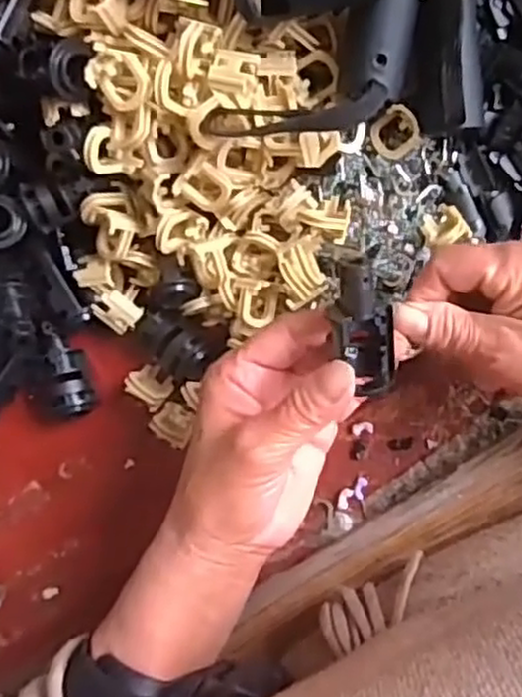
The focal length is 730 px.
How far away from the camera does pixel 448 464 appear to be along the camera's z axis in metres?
0.38

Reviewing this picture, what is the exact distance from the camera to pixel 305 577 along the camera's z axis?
38.3cm

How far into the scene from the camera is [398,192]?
0.36 metres

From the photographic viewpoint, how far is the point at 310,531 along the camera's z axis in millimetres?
396

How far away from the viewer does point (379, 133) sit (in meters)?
0.36

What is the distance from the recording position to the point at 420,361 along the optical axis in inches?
14.92

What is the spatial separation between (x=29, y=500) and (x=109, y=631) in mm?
131

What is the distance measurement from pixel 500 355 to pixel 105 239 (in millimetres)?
207

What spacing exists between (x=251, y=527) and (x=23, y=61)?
23.2 centimetres

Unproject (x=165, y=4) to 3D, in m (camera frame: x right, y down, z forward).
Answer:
(-0.041, -0.155, 0.330)

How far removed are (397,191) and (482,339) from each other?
10.9 cm

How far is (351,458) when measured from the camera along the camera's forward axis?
390 mm

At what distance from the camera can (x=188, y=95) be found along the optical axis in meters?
0.34

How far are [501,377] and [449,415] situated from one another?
95 millimetres

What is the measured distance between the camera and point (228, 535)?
30.3cm

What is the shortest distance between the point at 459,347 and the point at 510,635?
11.3cm

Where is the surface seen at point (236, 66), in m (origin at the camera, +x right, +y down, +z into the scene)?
(-0.009, -0.126, 0.323)

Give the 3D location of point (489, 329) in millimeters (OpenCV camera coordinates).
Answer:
(95, -8, 288)
